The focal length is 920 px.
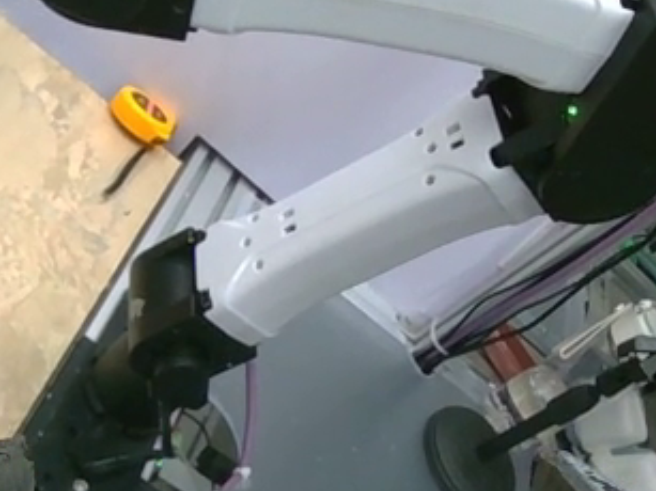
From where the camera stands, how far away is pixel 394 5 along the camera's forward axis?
37.2cm

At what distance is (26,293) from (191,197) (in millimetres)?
210

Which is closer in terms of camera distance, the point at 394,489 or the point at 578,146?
the point at 578,146

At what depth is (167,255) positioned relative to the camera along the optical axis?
1.832 feet

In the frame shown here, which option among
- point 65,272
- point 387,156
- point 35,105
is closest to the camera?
point 387,156

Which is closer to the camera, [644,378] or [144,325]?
[144,325]

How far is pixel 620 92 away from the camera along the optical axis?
405mm

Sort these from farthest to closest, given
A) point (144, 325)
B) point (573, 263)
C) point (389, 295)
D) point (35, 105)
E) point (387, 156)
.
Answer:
point (389, 295), point (573, 263), point (35, 105), point (144, 325), point (387, 156)

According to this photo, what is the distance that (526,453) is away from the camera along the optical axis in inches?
35.94

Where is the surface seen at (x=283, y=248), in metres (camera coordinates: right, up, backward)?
(-0.025, -0.002, -0.516)

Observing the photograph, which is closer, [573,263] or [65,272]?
[65,272]

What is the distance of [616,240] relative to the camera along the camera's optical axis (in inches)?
30.81

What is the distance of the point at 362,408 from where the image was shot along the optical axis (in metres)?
0.805

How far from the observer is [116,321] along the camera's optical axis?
68.5 centimetres

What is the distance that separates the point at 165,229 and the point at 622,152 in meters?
0.442

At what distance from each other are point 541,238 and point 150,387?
0.414 meters

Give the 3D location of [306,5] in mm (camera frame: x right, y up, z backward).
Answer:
(-8, 92, -363)

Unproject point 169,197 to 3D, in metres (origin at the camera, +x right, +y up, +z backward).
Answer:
(-0.137, 0.041, -0.802)

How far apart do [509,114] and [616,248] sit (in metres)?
0.385

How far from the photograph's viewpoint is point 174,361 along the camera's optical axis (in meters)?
0.541

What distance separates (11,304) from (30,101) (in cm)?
20.2

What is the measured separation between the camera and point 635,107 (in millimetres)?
412

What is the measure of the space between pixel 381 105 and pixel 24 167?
305 millimetres
